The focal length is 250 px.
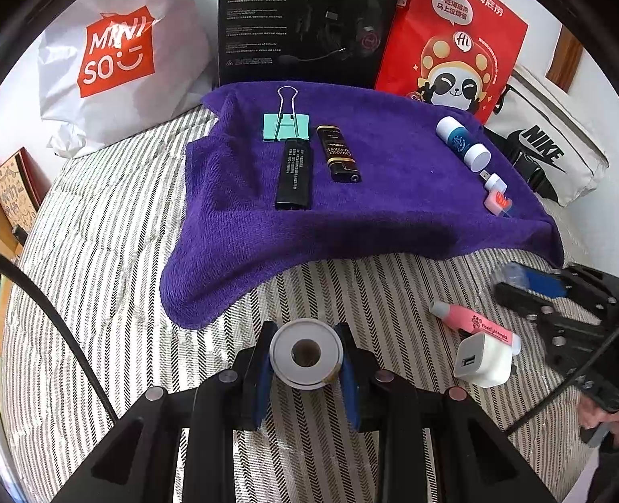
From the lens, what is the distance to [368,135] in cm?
23.7

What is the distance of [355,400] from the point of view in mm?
68

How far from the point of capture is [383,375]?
2.95 inches

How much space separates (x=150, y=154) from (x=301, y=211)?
0.192 metres

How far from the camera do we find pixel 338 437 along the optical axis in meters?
0.096

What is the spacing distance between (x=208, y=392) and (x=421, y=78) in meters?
0.390

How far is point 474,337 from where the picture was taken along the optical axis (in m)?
0.117

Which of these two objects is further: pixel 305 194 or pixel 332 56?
pixel 332 56

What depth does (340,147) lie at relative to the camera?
0.197 m

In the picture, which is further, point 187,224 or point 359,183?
point 359,183

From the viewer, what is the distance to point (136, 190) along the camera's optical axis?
169mm

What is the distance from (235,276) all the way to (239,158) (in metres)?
0.085

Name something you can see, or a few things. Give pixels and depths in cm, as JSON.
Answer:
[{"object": "striped bed", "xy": [108, 237], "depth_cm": 14.1}, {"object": "white tape roll", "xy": [306, 353], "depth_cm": 9.8}, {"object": "purple towel", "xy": [369, 213], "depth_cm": 12.7}, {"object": "black lighter", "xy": [295, 175], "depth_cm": 16.7}]

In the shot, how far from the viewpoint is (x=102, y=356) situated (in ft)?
0.318

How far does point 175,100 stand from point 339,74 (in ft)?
0.678

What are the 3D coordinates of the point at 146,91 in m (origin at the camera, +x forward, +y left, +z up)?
(0.171, 0.165, 0.168)

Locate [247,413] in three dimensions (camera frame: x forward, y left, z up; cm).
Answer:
(6.2, 1.9, -5.0)

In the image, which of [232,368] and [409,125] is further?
[409,125]
